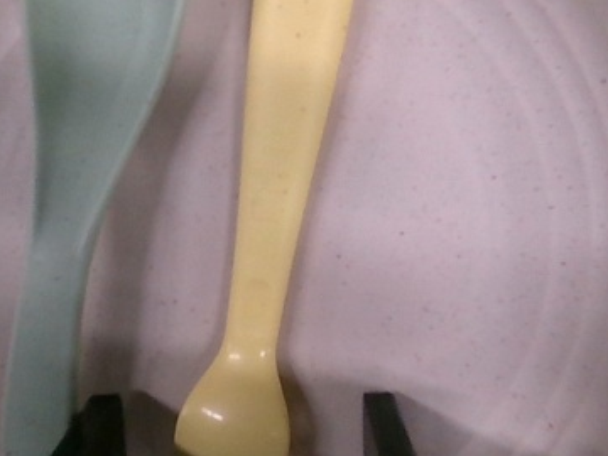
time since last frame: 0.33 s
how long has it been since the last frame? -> 0.33 s
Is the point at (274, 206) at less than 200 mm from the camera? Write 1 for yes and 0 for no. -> 1
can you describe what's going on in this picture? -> it's a close-up of a pale pinkish speckled surface with faint curved ridges, like a plate. a yellow utensil and a pale blue-green one are lying on it. two dark gripper tips poke in at the bottom edge.
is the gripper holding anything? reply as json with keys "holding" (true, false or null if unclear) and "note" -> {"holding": null, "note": "the fingertips are apart on either side of the yellow utensil's end, with no clear grip visible"}
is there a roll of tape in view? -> no, there isn't
